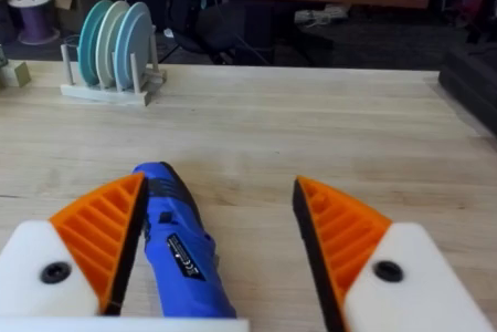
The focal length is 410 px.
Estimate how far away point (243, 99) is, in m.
0.543
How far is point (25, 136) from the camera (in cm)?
48.1
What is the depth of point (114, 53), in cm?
50.4
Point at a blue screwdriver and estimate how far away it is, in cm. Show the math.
Location: (181, 247)
Edge pixels: (144, 253), (208, 234)
Size in pixels = sqrt((208 - 144)^2 + (253 - 234)^2) = 67 px
Real size ≈ 5.3 cm
Distance from the camera = focal length * real size / size in pixels = 410 * 5.3 / 67 = 32.4 cm
